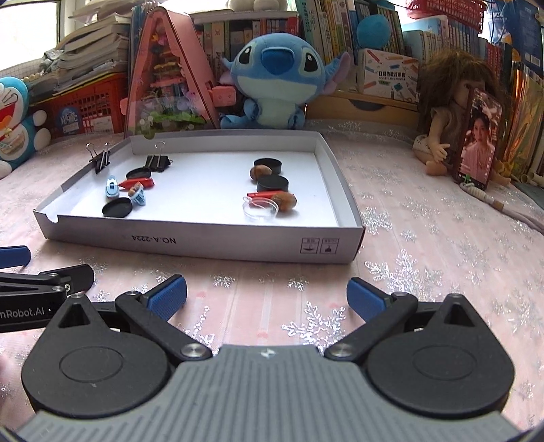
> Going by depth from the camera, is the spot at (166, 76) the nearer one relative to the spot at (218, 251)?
No
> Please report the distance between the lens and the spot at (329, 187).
About 27.3 cm
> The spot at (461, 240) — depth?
About 20.9 cm
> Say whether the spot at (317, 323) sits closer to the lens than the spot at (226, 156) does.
Yes
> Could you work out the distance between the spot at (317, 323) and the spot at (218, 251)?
About 8.5 cm
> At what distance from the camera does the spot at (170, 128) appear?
About 39.0 cm
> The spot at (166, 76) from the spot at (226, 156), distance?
About 18.6 cm
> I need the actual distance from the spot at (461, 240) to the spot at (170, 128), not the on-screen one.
About 44.6 cm
